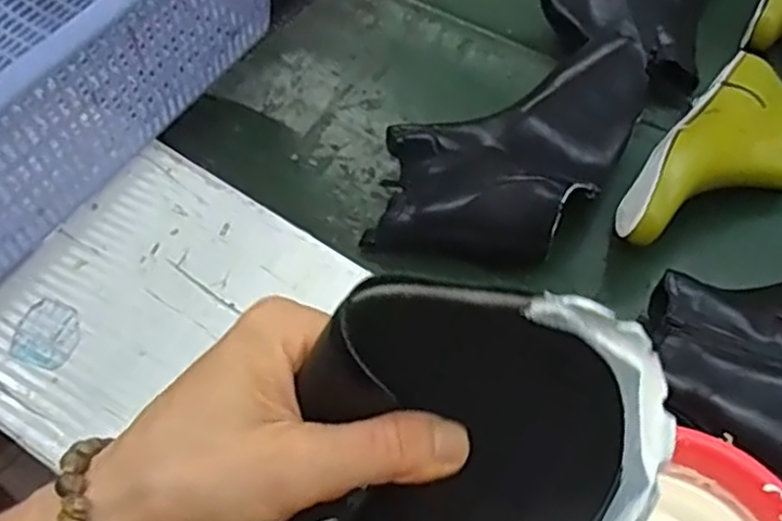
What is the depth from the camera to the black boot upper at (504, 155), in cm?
62.9
